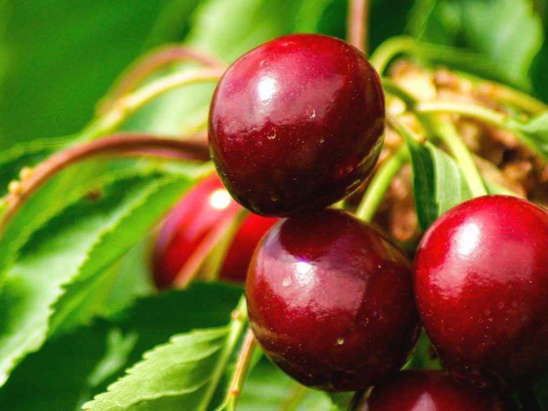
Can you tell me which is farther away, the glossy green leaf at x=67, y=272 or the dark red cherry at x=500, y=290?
The glossy green leaf
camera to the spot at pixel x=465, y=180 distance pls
7.6 inches
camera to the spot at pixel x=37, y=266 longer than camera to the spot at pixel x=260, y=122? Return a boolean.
True
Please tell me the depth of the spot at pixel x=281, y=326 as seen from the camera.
6.8 inches
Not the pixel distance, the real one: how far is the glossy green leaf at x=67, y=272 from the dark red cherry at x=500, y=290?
3.0 inches
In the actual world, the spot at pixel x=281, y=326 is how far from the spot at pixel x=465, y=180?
1.5 inches
